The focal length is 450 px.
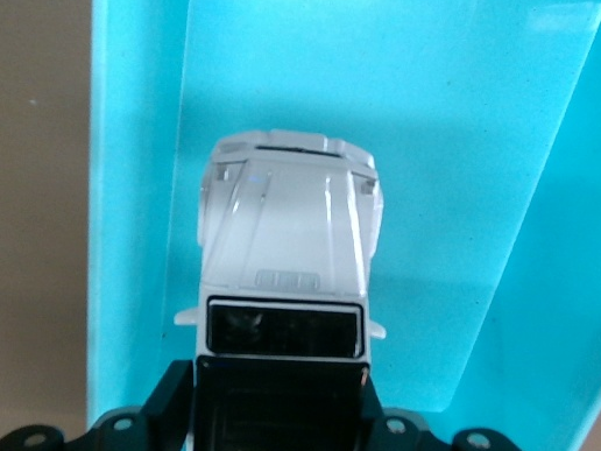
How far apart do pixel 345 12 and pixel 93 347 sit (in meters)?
0.204

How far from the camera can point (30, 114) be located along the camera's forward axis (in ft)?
0.820

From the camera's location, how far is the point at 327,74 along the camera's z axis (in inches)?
9.74

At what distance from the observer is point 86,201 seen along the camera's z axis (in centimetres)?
27.3

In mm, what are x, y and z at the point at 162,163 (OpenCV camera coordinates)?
(-73, -33, 240)

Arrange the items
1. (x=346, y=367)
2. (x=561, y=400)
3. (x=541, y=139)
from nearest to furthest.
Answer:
(x=346, y=367) → (x=561, y=400) → (x=541, y=139)

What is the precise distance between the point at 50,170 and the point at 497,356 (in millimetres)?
299

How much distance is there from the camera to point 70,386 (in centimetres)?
32.3

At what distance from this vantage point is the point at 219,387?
108mm

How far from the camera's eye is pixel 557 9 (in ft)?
0.782

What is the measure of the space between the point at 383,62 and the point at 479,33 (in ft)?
0.175

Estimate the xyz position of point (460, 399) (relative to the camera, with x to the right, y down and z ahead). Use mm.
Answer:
(116, 126, 325)

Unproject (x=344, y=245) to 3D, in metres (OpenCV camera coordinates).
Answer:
(0.012, 0.005, 0.120)

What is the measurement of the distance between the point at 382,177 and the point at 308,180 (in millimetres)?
154

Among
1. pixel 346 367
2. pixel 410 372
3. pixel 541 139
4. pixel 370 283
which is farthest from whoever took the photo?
pixel 410 372

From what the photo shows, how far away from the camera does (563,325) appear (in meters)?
0.238

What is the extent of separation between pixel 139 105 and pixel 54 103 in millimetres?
94

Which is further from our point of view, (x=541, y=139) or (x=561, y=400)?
(x=541, y=139)

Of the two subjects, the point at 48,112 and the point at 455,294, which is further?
the point at 455,294

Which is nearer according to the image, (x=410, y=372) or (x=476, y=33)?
(x=476, y=33)

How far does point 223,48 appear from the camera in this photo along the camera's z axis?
0.241 meters

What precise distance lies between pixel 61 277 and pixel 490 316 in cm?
28.5

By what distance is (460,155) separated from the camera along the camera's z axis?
0.267 metres
